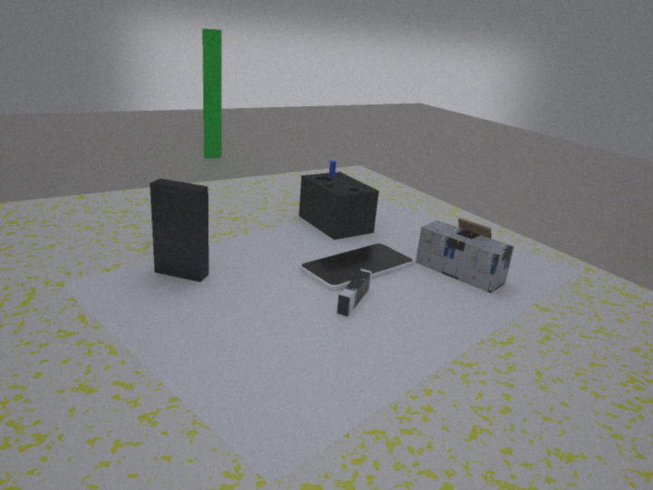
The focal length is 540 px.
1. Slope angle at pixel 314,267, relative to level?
0°.
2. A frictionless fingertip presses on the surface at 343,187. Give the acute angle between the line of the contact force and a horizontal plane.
90°.
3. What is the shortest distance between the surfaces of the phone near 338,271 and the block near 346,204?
0.050 m.
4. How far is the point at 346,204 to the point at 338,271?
0.147 m.
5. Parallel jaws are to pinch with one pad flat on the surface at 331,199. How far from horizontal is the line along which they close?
1°.
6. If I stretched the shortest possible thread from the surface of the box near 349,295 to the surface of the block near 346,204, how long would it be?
0.154 m.
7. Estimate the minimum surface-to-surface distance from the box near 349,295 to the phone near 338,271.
0.005 m.
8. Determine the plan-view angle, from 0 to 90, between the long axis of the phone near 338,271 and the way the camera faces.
49°.
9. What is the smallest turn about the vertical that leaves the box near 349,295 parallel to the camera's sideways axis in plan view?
67°.
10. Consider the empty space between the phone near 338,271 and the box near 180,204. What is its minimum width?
0.122 m.
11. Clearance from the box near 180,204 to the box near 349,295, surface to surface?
0.181 m.
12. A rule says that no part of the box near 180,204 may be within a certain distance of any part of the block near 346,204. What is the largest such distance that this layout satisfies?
0.224 m.
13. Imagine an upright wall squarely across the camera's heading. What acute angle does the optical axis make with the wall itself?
67°.
